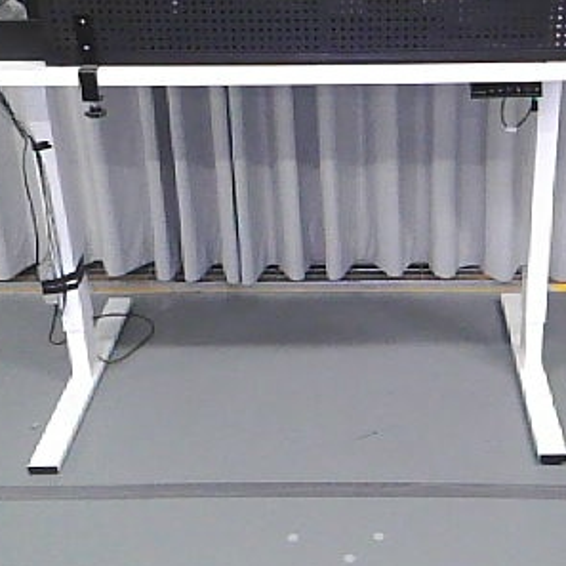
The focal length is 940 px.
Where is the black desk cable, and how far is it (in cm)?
(35, 229), 265.5 cm
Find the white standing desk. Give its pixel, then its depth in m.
(84, 315), 2.163 m
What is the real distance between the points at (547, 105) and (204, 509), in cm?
107.0
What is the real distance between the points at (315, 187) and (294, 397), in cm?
64.0
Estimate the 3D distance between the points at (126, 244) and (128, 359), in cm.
40.9
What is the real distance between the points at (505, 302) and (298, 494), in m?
0.847
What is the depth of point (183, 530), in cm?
182.8
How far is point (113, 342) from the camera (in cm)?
236.7
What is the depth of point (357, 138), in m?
2.462
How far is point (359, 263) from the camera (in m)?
2.628
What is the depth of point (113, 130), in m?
2.465
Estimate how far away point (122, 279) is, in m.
2.654
